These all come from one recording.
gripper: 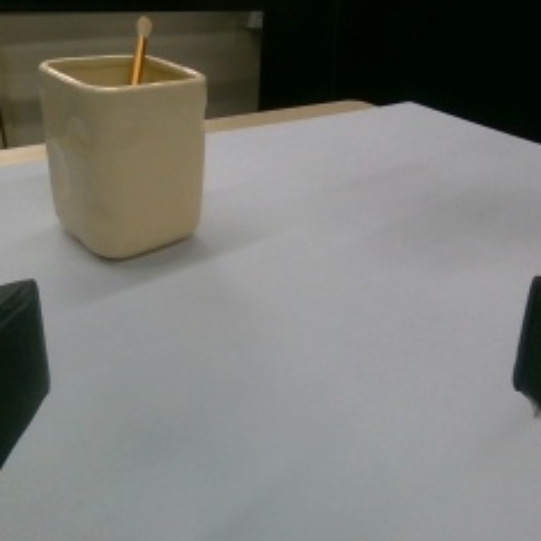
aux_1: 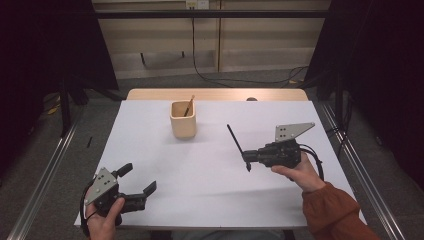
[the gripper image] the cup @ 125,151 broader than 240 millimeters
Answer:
Nope.
